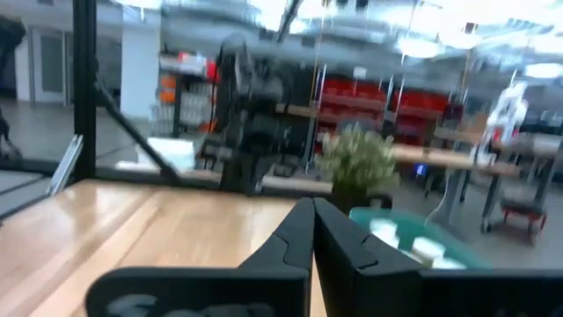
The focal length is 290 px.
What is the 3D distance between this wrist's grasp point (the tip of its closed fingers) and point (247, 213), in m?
0.555

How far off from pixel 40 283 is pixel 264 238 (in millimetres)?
330

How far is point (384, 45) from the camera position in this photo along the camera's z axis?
4669 mm

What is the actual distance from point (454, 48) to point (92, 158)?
5.367 metres

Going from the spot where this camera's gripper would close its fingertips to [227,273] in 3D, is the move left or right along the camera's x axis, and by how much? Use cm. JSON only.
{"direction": "left", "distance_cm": 1.7}

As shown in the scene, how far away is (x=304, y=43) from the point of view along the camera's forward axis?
477.4 cm

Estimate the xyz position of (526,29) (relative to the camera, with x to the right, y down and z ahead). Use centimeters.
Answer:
(370.2, -198.3, 426.5)

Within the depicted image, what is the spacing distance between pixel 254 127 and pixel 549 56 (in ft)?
18.697

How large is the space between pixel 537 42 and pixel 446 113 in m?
1.592

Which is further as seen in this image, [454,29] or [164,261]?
[454,29]

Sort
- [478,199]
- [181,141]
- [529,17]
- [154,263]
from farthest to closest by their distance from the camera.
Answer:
[529,17], [478,199], [181,141], [154,263]

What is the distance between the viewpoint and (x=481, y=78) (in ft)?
14.770

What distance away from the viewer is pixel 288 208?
2.336 feet

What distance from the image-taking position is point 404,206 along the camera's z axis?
3.619 m

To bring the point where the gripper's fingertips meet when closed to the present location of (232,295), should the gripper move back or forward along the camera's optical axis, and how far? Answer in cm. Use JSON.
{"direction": "back", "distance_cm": 7.4}

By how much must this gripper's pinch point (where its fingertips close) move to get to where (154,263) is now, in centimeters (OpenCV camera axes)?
(-20.1, 13.5, 31.0)

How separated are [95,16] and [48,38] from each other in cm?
499.5

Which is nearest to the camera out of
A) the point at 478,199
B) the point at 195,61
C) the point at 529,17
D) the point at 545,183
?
the point at 195,61

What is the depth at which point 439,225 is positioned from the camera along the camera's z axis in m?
3.143

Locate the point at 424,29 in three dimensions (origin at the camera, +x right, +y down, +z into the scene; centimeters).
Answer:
(228.0, -209.7, 451.4)

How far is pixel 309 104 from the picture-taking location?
4.855 metres

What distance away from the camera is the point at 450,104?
464.0cm

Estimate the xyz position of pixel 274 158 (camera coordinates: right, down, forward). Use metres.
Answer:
(-0.015, -0.003, 0.529)

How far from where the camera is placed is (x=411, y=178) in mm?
4806

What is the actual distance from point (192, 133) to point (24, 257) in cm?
275.8

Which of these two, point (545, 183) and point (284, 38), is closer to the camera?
point (545, 183)

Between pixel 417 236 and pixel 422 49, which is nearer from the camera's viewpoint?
pixel 417 236
